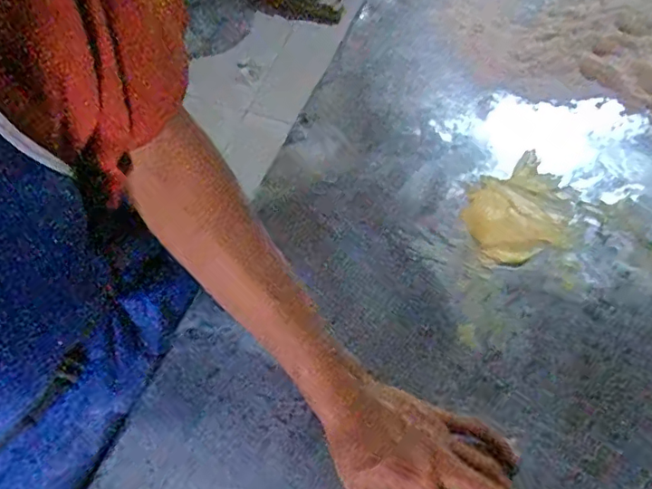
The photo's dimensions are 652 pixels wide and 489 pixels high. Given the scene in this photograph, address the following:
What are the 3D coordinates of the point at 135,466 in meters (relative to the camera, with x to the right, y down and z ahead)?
(-0.153, 0.179, 0.434)

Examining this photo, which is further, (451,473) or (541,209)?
(541,209)

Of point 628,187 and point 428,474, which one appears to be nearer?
point 428,474

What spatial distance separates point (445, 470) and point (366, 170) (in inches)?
11.18

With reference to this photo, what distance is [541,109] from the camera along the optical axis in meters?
0.540

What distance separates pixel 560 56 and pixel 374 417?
429 mm

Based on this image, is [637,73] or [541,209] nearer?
[541,209]

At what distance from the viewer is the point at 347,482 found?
0.399 m

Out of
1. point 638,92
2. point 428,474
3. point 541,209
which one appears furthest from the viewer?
point 638,92

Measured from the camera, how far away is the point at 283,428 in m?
0.436

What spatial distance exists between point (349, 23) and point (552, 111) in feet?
0.839

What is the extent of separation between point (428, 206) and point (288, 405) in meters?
0.219

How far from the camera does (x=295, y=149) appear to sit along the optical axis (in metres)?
0.560

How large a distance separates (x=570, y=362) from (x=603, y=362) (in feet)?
0.079

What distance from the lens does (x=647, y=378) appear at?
0.419m

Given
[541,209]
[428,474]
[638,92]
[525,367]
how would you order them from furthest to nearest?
[638,92] → [541,209] → [525,367] → [428,474]

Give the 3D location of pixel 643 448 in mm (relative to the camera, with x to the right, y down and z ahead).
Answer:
(237, 152, 403)

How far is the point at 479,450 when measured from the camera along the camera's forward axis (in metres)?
0.391

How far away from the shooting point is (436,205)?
1.648ft

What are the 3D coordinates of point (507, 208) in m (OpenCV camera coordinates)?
(0.163, -0.032, 0.486)

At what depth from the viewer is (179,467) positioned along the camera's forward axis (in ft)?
1.431

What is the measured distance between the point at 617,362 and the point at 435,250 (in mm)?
170

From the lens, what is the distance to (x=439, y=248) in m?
0.487
